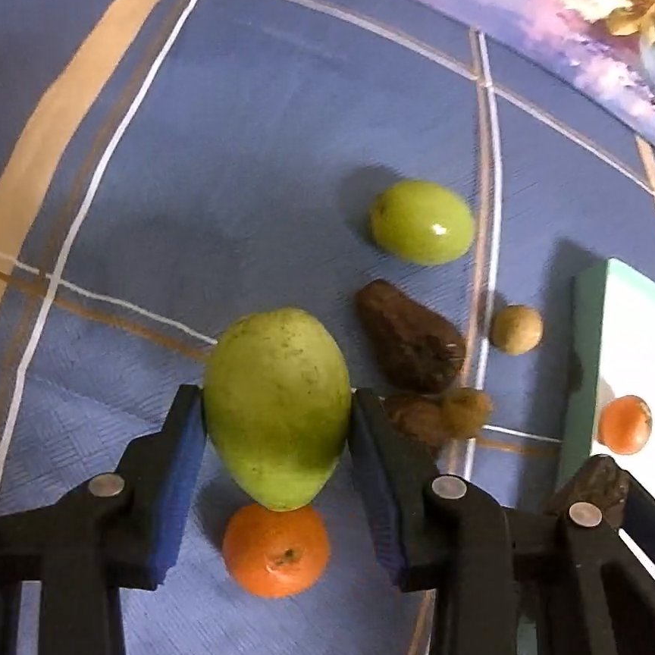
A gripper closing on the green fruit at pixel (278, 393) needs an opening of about 3.4 cm.
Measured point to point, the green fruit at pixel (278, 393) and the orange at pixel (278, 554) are 7.6 cm apart.
